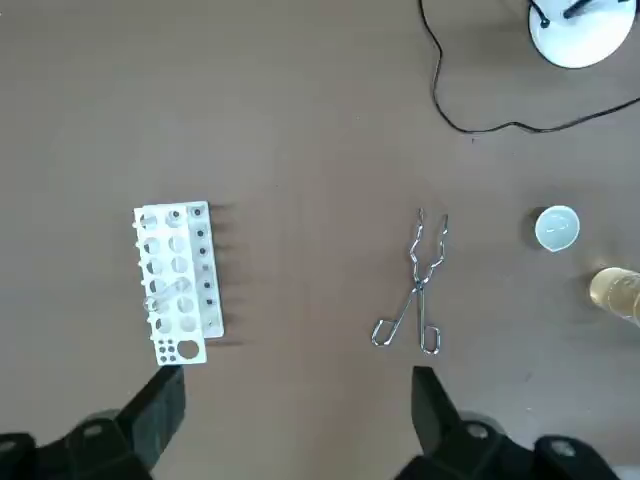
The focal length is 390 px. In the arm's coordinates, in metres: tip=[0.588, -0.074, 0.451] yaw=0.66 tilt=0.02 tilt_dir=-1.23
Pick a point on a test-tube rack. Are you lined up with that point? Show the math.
Test-tube rack: pixel (176, 284)
Going straight down, the gripper lands at: (323, 235)
Error right in the picture ≈ -0.196 m
Error up in the picture ≈ -0.054 m
Picture right, in the arm's axes = (cos(yaw), sin(yaw)) = (cos(0.66), sin(0.66)) = (0.790, 0.613)
Picture up, in the arm's axes = (-sin(yaw), cos(yaw)) = (-0.613, 0.790)
Move = error right × picture right + error up × picture up = -0.196 × (0.790, 0.613) + (-0.054) × (-0.613, 0.790) = (-0.122, -0.163) m
Target = tip + move = (0.588, -0.074) + (-0.122, -0.163) = (0.466, -0.237) m
Distance to move = √((-0.122)² + (-0.163)²) = 0.204 m
Lined up (within 0.02 m)? 0.204 ≥ 0.02, so no
